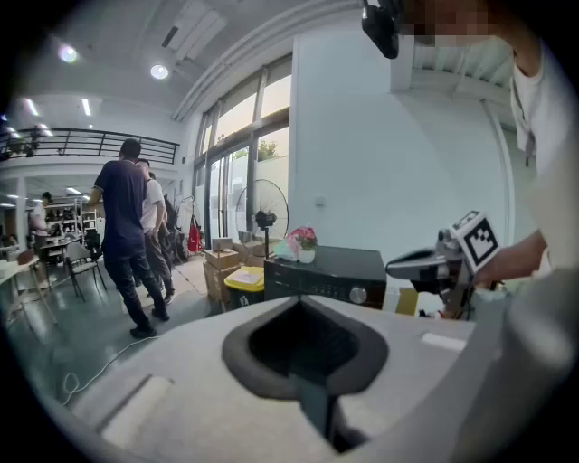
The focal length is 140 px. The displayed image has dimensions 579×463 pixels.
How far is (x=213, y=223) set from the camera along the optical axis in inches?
111.10

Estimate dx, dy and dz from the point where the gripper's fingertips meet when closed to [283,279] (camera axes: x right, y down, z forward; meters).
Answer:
(-0.057, 0.193, 0.531)

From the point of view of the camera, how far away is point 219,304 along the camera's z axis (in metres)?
1.360

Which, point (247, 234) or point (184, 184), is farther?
point (184, 184)

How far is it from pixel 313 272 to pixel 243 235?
60.93 inches

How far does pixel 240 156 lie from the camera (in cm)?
226.8

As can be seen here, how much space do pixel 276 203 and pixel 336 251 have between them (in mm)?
1297

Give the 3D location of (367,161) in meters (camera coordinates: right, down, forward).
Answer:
(0.657, -0.606, 1.049)

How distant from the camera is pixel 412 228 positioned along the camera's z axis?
0.919 m

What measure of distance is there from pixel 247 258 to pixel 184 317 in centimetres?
99.8

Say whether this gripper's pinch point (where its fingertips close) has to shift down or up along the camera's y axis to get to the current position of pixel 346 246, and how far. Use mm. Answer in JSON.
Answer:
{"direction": "down", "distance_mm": 105}

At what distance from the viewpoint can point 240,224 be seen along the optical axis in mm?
2341

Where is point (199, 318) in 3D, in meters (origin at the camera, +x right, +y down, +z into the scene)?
(-0.985, 0.938, 1.107)

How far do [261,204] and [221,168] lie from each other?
1.434m

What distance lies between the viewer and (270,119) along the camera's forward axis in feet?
5.783

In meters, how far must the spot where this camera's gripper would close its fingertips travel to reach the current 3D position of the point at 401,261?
0.213

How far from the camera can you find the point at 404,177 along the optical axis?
2.986 ft

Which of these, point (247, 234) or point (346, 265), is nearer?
point (346, 265)

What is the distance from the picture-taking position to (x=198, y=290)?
1593 millimetres

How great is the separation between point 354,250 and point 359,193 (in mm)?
555

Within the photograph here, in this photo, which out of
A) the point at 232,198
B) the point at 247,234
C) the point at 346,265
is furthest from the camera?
the point at 232,198

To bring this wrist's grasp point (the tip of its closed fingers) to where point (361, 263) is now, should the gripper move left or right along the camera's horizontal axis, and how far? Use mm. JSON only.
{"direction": "right", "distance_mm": 330}

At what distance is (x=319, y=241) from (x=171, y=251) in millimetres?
3201

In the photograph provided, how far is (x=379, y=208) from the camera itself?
1.046 meters

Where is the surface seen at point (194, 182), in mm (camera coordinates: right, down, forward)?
(-2791, -1343, 3253)

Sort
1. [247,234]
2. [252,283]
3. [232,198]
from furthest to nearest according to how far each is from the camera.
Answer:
[232,198] > [247,234] > [252,283]

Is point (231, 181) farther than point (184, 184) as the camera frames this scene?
No
